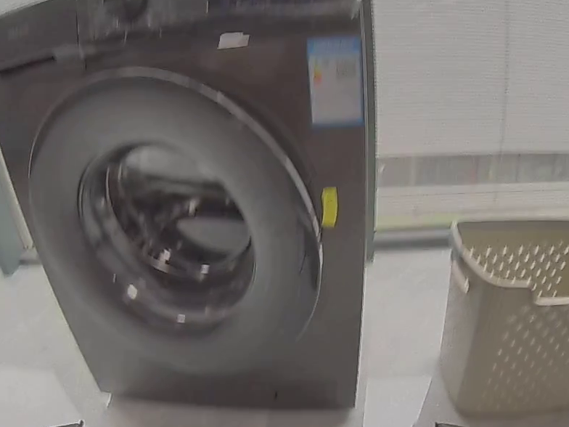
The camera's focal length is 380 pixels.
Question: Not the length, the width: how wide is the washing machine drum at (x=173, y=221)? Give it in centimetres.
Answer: 53.4 cm.

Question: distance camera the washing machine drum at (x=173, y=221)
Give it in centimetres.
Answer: 62.8 cm.

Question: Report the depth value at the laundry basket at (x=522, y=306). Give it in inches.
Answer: 21.0 in.

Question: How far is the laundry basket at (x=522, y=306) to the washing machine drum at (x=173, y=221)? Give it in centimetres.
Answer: 59.9 cm.

